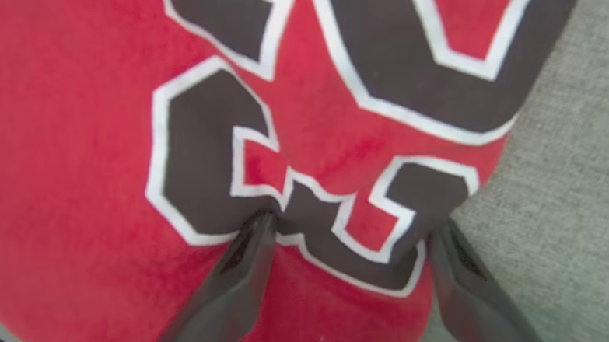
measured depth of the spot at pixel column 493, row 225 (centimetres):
8.4
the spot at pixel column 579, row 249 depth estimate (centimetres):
7.9
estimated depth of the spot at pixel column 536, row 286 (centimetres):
8.3
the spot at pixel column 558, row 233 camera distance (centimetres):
7.9
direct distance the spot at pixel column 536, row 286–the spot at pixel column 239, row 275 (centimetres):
6.8
